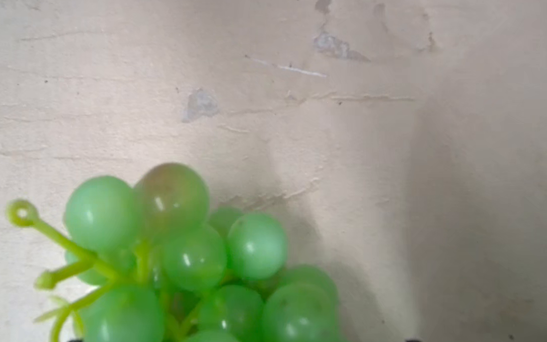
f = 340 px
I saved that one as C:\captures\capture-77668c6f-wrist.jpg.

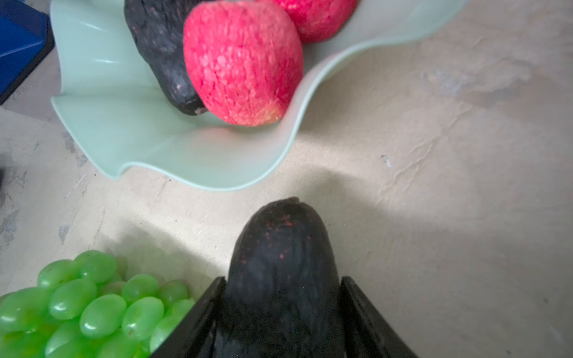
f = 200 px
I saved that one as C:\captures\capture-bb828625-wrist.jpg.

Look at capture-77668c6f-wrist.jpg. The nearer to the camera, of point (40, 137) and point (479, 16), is point (40, 137).
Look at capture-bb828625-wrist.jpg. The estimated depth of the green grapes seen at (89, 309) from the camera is 10.2cm.
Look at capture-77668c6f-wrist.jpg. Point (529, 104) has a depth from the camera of 15.8cm.
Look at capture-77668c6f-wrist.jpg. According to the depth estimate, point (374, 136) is 15.0cm from the camera.
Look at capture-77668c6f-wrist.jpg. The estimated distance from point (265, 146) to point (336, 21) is 7.6cm.
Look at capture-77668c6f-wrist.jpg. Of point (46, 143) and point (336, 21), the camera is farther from point (336, 21).
